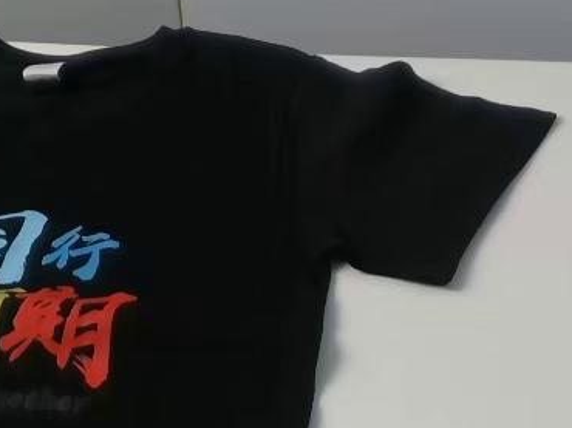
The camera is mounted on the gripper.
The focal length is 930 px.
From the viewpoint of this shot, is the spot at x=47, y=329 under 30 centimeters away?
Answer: no
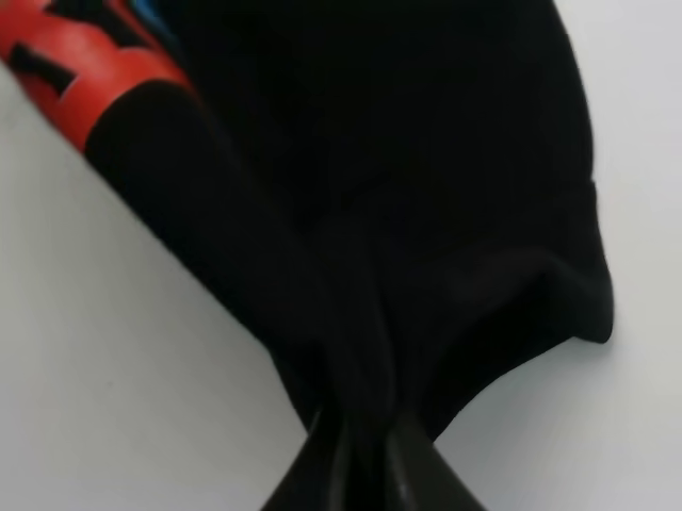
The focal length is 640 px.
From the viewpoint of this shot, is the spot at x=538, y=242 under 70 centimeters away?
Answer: yes
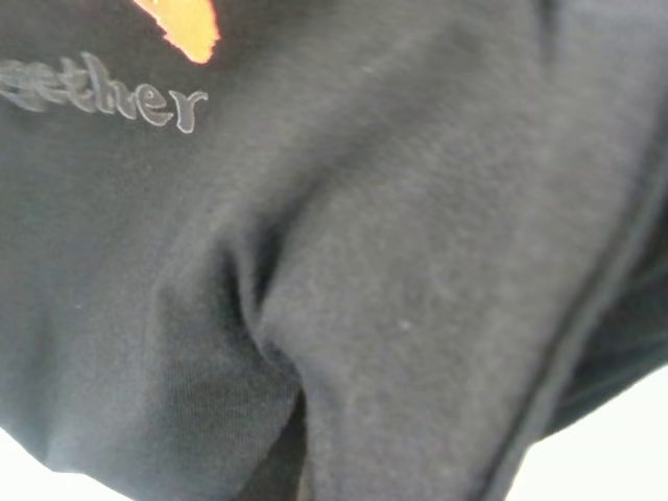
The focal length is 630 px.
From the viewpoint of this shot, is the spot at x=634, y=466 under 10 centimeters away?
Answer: no
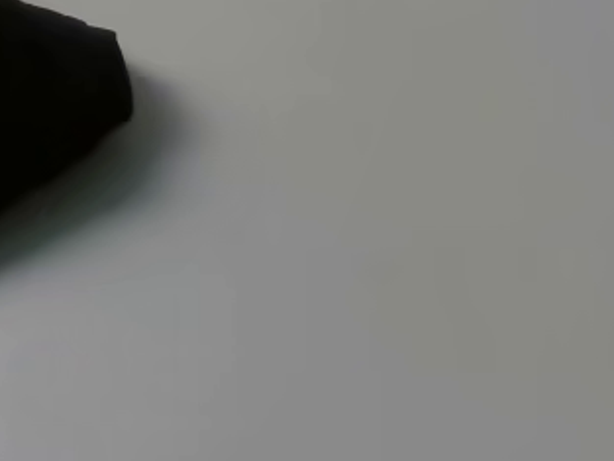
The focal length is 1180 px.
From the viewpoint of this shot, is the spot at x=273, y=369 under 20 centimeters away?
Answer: no
